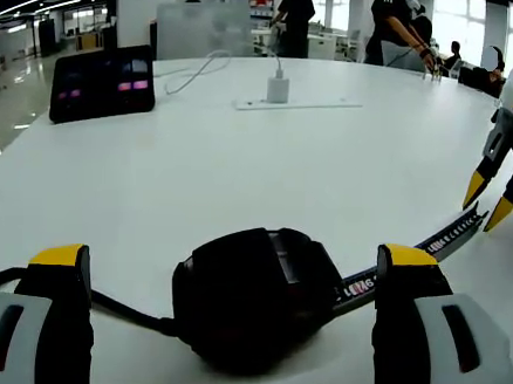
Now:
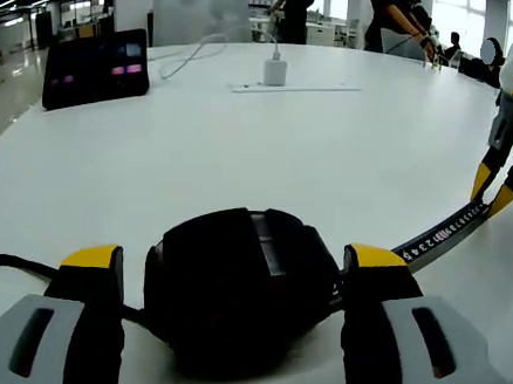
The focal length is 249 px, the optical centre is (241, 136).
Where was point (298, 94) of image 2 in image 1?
[300, 110]
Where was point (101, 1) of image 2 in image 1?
[104, 10]
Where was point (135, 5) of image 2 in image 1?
[138, 15]
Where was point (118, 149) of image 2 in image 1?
[128, 165]
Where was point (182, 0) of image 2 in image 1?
[185, 13]
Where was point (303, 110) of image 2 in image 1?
[306, 127]
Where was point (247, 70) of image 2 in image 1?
[251, 87]
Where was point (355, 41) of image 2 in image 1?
[356, 53]
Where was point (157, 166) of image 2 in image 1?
[166, 183]
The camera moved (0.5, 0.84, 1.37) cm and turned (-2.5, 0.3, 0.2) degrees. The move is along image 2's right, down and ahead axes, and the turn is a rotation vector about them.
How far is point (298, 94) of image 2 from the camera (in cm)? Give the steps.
Match in image 1: (300, 110)
Lens distortion: small
With the camera's turn undone = (300, 110) rotated by (2.5, -0.3, -0.2) degrees = (299, 99)
Parallax in y = 99 - 94 = 5 px, too small to triangulate
Depth by eye: about 47.3 cm
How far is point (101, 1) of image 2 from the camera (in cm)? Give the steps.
Match in image 1: (104, 10)
Lens distortion: too large to triangulate
Depth by eye: about 408.9 cm
